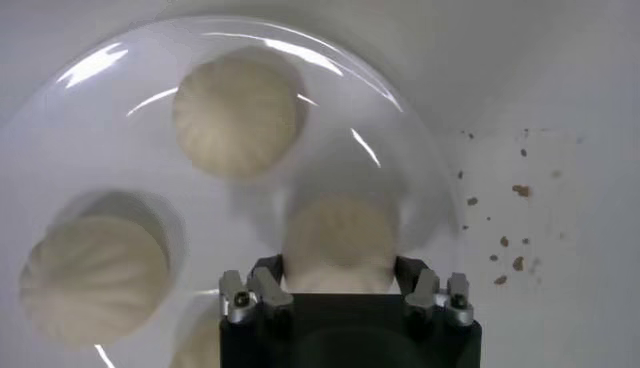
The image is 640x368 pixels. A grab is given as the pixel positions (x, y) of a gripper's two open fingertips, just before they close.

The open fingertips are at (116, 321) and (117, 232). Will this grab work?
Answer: No

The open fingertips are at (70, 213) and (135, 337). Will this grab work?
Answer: Yes

